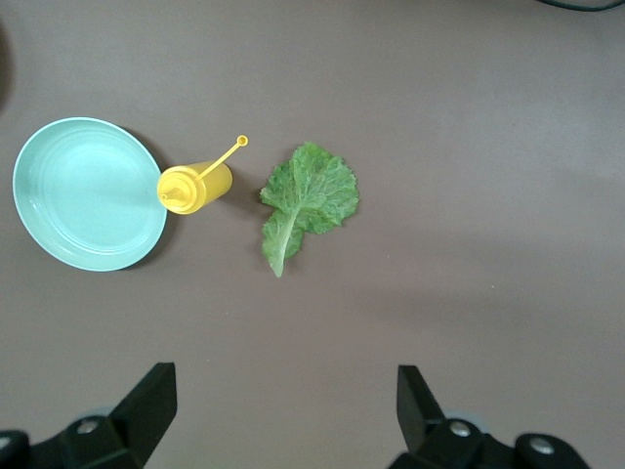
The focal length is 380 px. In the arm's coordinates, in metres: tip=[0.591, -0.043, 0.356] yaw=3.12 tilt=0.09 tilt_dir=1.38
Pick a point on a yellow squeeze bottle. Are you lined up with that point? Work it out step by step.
Yellow squeeze bottle: at (187, 186)
Going straight down, the gripper lands at: (307, 228)
Error right in the image ≈ -0.107 m
Error up in the image ≈ 0.068 m
Image right, in the arm's axes = (cos(yaw), sin(yaw)) = (cos(3.12), sin(3.12)) = (-1.000, 0.022)
Image up, in the arm's axes = (-sin(yaw), cos(yaw)) = (-0.022, -1.000)
Move = error right × image right + error up × image up = -0.107 × (-1.000, 0.022) + 0.068 × (-0.022, -1.000) = (0.106, -0.070) m
Goal = tip + move = (0.591, -0.043) + (0.106, -0.070) = (0.697, -0.113) m
Length of the move = √(0.106² + (-0.070)²) = 0.127 m
Lined up (within 0.02 m)? 0.127 ≥ 0.02, so no
